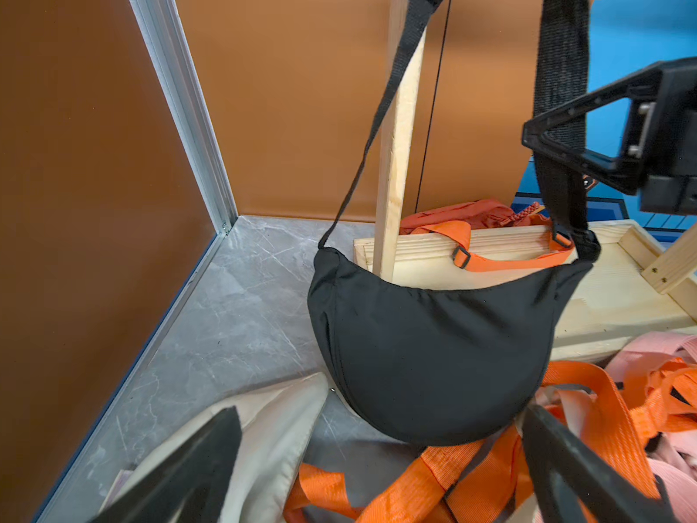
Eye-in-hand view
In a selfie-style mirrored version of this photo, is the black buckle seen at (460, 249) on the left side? yes
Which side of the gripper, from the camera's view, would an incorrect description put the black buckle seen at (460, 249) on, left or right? left
